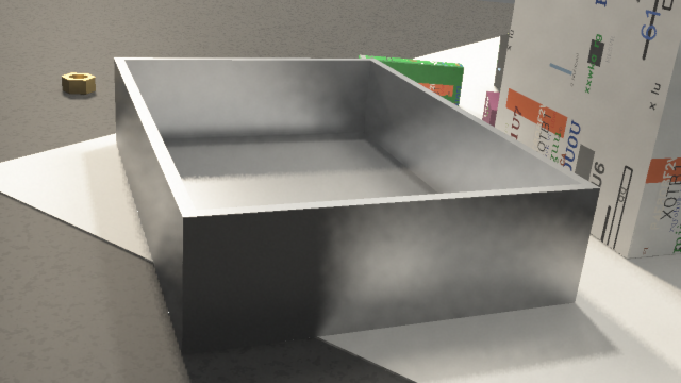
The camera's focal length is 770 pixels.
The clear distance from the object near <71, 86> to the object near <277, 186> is 4.3 in.
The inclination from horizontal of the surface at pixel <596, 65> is 90 degrees.
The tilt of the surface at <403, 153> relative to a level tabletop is 90 degrees.
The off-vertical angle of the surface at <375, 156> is 90 degrees.
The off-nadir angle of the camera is 68 degrees.
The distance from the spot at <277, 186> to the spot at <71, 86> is 8.5 in.
